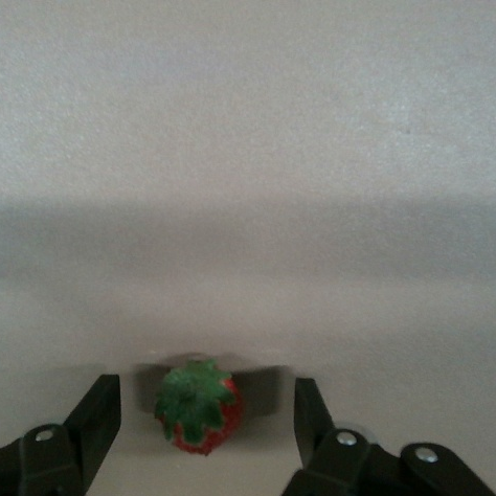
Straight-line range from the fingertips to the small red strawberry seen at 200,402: 24 mm.
